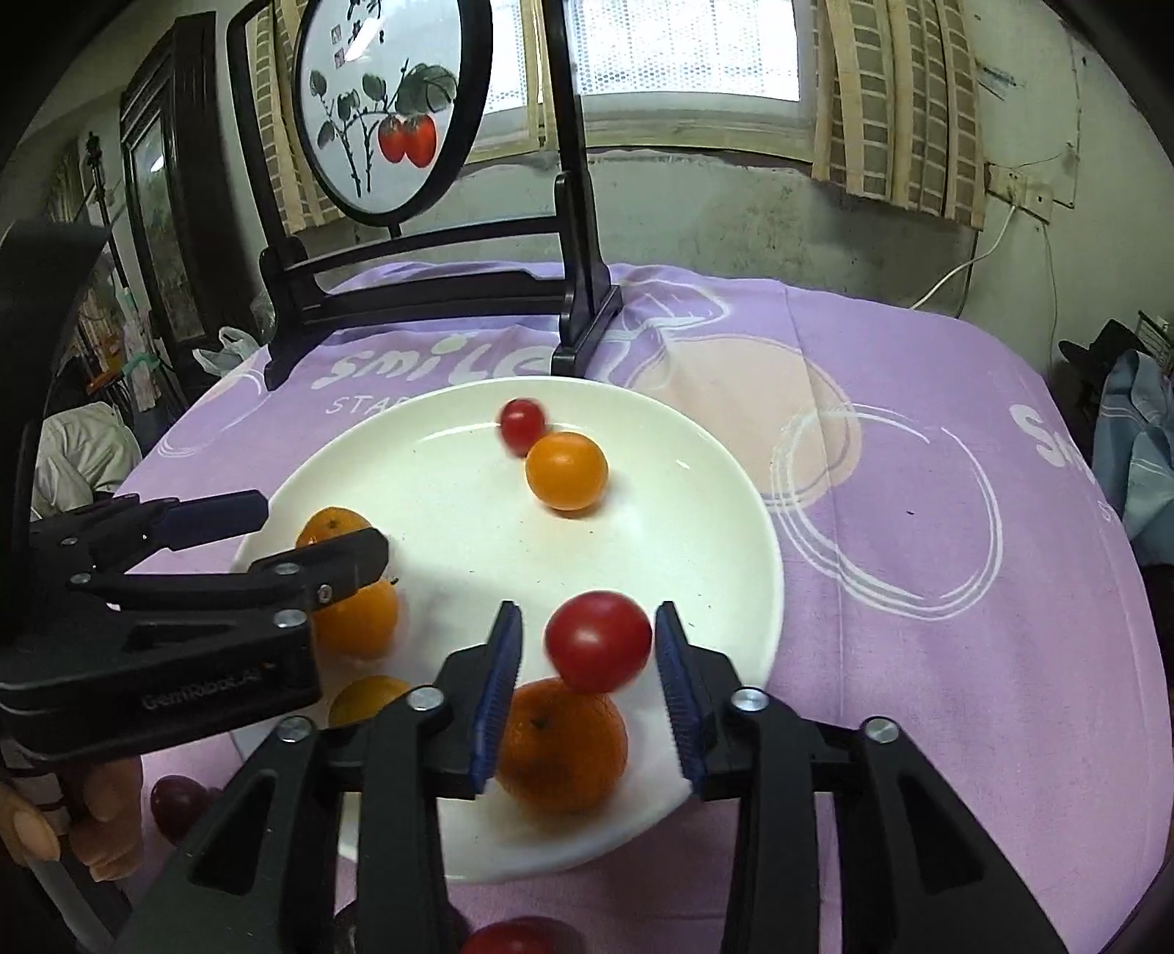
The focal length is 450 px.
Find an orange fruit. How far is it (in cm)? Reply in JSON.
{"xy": [564, 465], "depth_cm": 20.2}
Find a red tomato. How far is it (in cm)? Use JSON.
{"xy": [596, 637], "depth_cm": 10.7}
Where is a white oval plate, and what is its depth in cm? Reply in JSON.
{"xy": [682, 528], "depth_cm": 20.3}
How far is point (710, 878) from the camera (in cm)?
10.7
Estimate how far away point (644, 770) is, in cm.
12.3
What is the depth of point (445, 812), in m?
0.124
